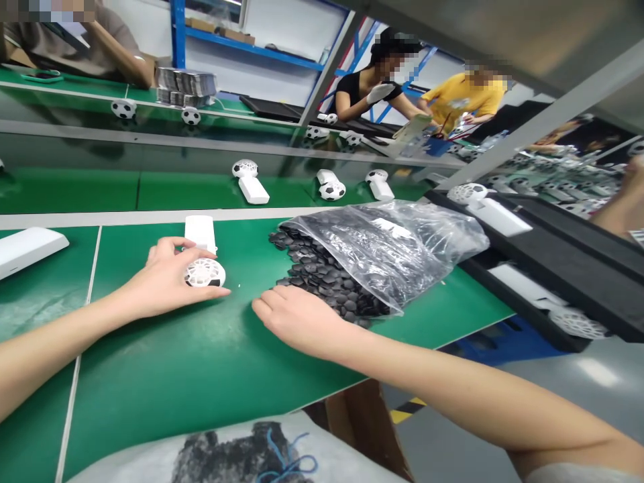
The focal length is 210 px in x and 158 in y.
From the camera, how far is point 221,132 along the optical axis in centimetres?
97.2

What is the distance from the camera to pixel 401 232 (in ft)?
1.534

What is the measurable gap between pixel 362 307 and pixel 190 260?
0.264 m

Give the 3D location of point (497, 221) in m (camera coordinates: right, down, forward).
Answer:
(0.340, -0.057, 0.564)

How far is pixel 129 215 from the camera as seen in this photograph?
278 mm

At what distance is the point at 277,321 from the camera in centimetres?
21.3

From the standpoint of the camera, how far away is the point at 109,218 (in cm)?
25.3

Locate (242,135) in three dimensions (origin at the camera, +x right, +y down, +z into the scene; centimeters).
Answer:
(-41.6, -76.0, 103.9)

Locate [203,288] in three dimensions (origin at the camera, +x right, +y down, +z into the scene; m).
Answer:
(-0.128, 0.071, 0.206)

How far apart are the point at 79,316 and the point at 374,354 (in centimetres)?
26.6

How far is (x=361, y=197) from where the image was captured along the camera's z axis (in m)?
0.772

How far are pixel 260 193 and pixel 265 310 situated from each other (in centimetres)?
32.6

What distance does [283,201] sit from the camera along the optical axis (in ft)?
4.546

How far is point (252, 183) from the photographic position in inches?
17.86

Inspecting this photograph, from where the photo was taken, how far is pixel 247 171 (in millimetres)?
468
